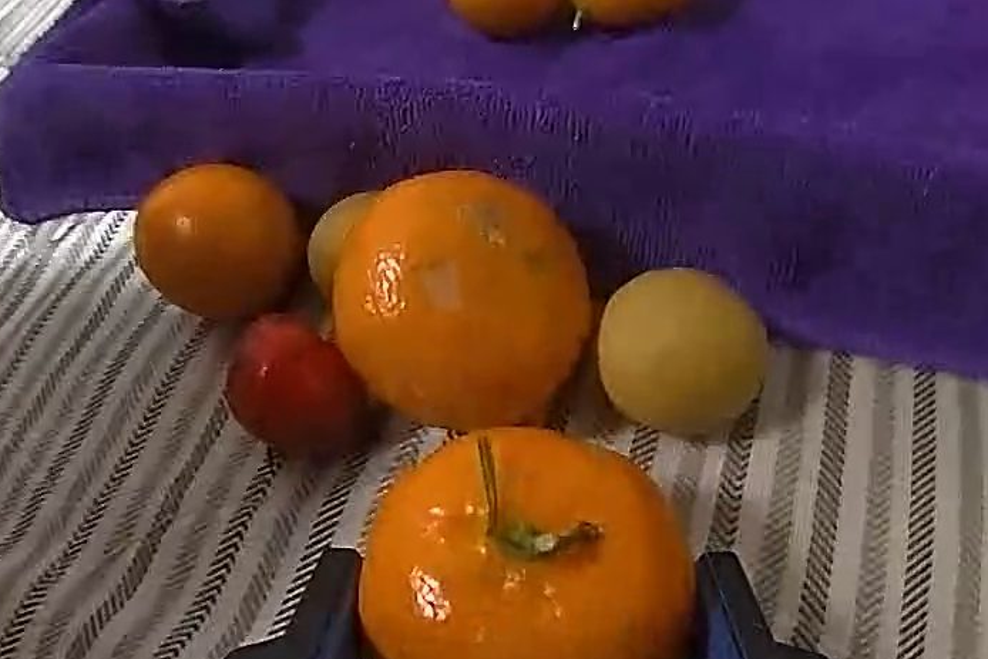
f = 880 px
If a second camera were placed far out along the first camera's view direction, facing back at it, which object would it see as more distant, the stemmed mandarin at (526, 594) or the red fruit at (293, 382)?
the stemmed mandarin
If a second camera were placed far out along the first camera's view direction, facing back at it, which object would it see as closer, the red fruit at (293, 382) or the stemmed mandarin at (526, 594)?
the red fruit
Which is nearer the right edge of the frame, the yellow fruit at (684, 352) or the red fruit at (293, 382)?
the yellow fruit
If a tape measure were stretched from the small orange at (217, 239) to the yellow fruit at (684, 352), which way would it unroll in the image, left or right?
right
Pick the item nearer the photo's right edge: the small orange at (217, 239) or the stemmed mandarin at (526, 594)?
the stemmed mandarin
